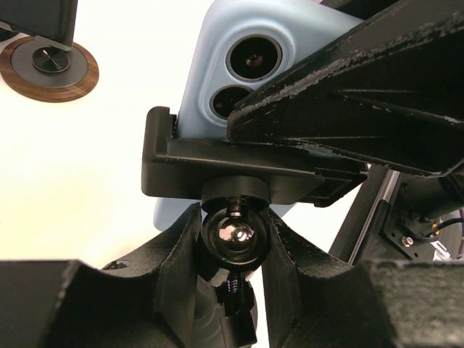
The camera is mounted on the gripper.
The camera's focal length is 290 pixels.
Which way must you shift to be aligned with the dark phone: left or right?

Left.

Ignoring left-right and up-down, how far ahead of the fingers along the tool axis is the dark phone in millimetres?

About 175mm.

